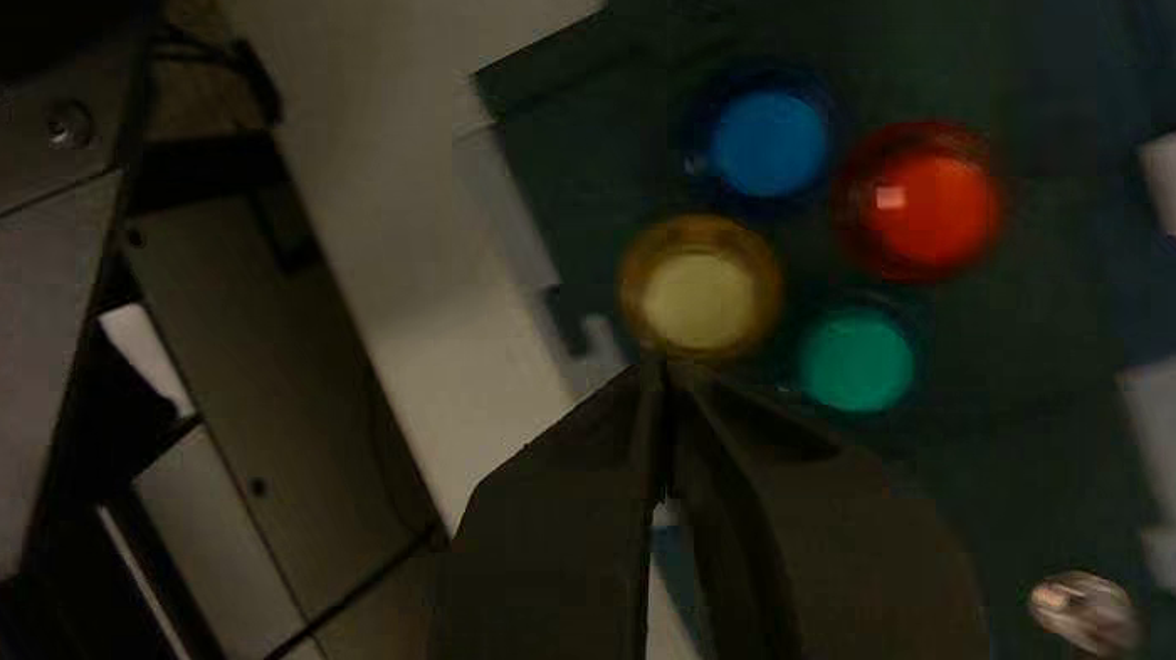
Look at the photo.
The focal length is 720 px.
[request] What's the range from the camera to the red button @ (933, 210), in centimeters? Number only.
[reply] 13.4
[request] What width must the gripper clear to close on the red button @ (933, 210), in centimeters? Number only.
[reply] 3.0
